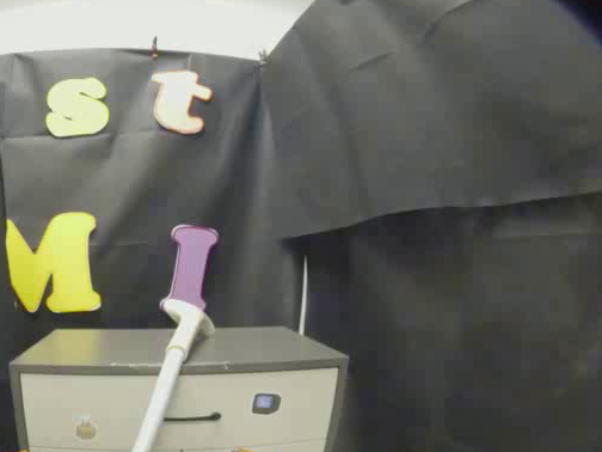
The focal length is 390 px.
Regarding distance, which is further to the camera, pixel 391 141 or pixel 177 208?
pixel 177 208

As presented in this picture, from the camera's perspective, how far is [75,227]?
0.899 meters

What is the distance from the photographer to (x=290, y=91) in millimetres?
1071

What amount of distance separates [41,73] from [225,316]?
3.556 ft

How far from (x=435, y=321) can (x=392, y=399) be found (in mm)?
226

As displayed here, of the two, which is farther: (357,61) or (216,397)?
(357,61)

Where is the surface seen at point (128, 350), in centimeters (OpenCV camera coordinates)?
(-26.3, 22.2, 52.4)

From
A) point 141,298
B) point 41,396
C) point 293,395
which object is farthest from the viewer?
point 141,298

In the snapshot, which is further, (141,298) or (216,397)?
(141,298)

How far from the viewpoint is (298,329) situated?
3.566 ft

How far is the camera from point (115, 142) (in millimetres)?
1024

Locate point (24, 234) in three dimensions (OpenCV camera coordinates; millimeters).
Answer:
(-710, -2, 823)

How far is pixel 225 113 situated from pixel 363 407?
40.52 inches

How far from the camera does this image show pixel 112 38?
108.1 cm

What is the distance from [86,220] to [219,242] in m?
0.384

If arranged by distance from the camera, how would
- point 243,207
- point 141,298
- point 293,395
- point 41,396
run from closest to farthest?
point 41,396 → point 293,395 → point 141,298 → point 243,207

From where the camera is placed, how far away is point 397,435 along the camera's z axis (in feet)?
2.307

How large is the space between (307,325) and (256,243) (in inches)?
12.12

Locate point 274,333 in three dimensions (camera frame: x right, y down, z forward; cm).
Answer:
(-4.9, 24.6, 75.9)

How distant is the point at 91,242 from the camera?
0.915m

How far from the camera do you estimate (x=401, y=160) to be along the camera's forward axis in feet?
2.276

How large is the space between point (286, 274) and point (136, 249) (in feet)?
1.402

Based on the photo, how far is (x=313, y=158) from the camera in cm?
98.5
